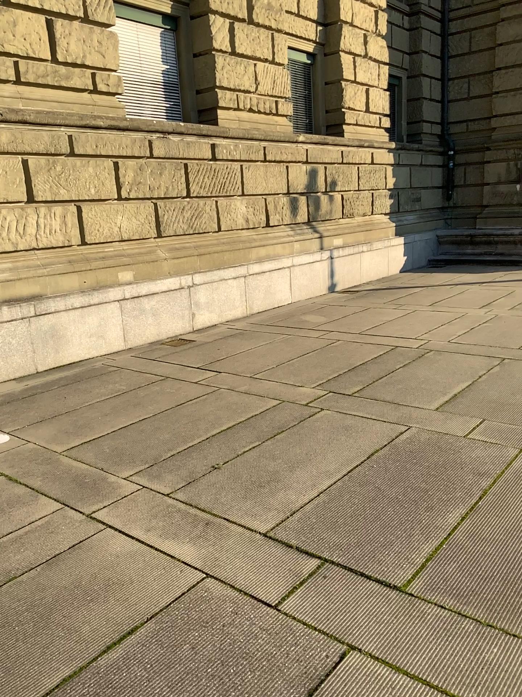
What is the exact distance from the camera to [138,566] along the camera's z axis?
8.71 feet

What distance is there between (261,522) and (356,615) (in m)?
0.96

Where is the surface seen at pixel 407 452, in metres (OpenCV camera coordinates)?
(0.96, 0.72, 3.72)

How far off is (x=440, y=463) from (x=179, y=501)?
159cm

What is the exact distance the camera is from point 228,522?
3010 mm

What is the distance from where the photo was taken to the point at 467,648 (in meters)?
1.96

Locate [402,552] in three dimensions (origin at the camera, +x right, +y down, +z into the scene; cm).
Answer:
(67, 99, 269)

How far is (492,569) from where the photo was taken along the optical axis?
8.10ft

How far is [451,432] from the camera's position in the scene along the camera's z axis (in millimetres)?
3980

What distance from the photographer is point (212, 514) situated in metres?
3.10

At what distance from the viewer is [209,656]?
211cm

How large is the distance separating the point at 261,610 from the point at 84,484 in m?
1.63

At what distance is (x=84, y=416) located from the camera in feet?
15.5

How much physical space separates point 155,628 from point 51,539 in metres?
0.96

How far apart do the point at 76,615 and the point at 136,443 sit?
1.79 metres

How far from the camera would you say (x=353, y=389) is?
4.98 m

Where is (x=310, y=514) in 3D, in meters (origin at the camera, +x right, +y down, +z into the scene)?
(0.27, 0.92, 3.05)
